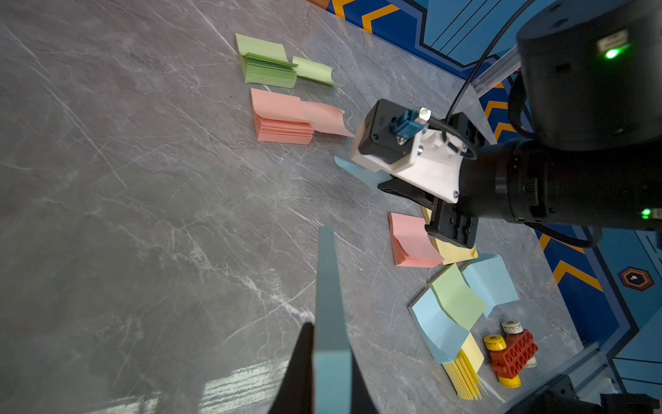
farther object (the surface at column 84, row 66 | the surface at column 247, row 65) ... The surface at column 247, row 65.
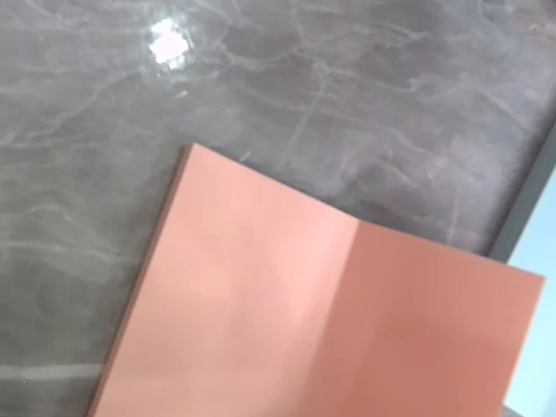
farther object (the surface at column 495, row 48 | the surface at column 101, row 154) ... The surface at column 495, row 48.
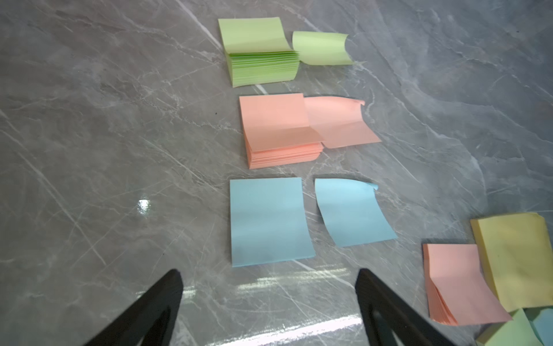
farther object (the surface at column 431, row 20 | the surface at column 143, row 39) ... The surface at column 431, row 20.
